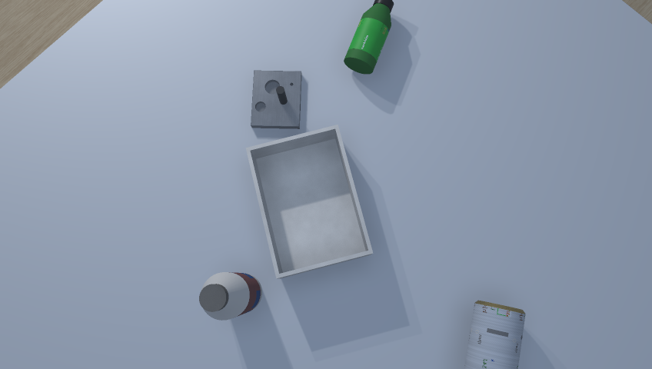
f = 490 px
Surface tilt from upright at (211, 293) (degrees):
90
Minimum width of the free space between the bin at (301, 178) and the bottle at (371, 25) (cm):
10.7
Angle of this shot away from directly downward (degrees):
11
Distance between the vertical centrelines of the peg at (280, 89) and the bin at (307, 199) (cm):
16.5
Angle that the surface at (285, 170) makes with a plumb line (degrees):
90
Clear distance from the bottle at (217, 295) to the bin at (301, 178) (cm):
3.0
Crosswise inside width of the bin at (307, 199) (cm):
12.4
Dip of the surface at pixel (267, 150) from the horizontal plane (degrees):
89
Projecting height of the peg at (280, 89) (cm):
4.5
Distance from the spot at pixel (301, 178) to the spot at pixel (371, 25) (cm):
25.2
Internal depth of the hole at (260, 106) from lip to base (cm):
0.7
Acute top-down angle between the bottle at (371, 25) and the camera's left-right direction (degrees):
68
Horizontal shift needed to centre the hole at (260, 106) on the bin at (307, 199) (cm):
16.9
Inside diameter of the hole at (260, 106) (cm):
1.6
